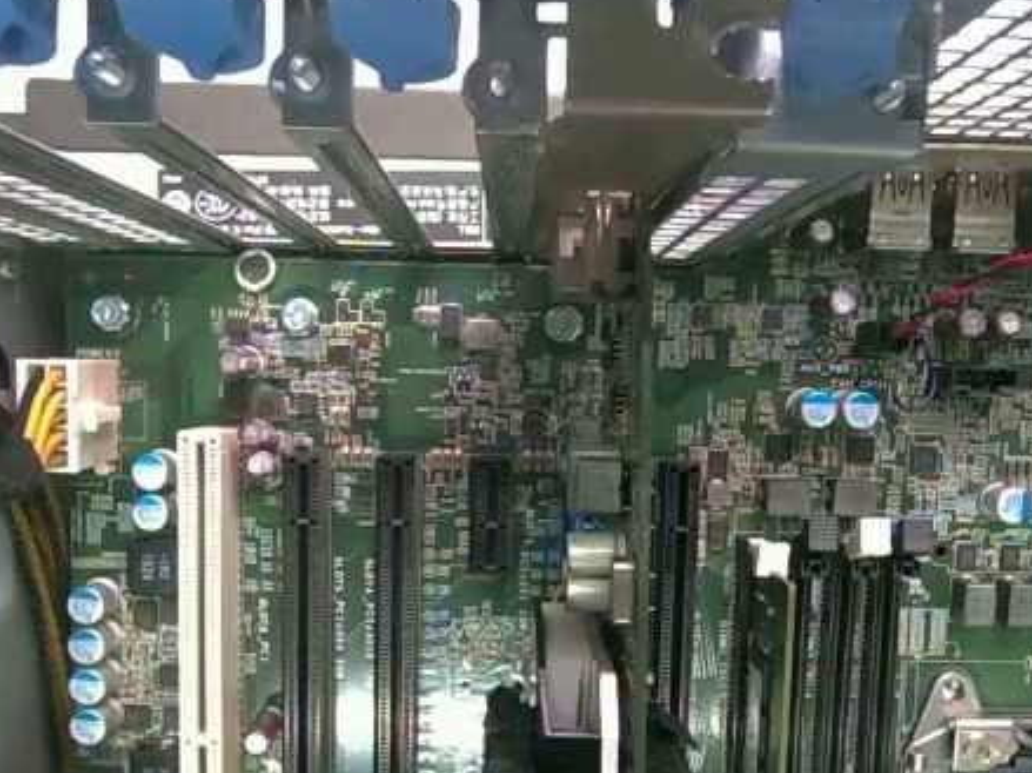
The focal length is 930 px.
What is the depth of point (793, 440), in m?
0.21
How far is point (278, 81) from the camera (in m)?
0.10
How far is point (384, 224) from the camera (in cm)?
16.4
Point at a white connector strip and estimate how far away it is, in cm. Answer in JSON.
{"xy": [205, 447], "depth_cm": 19.4}
